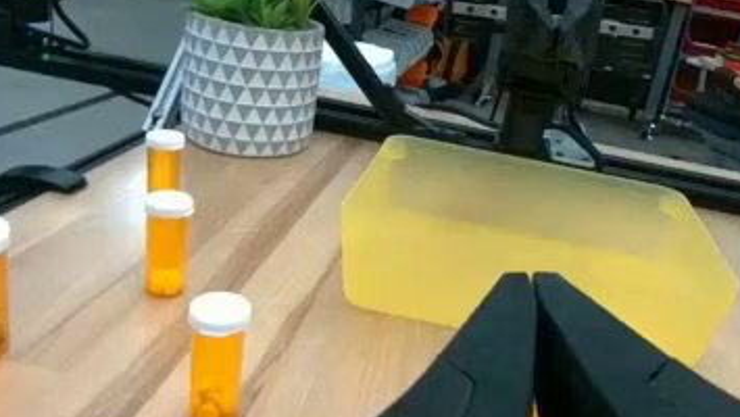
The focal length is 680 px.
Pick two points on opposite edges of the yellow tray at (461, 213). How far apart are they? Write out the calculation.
Actual span ≈ 24.2 cm
Opposite edges: (342, 213), (734, 292)
Span in pixels = √((734 − 342)² + (292 − 213)²) = 400 px
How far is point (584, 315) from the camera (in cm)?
8.7
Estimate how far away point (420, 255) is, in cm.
41.2
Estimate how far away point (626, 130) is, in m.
4.339
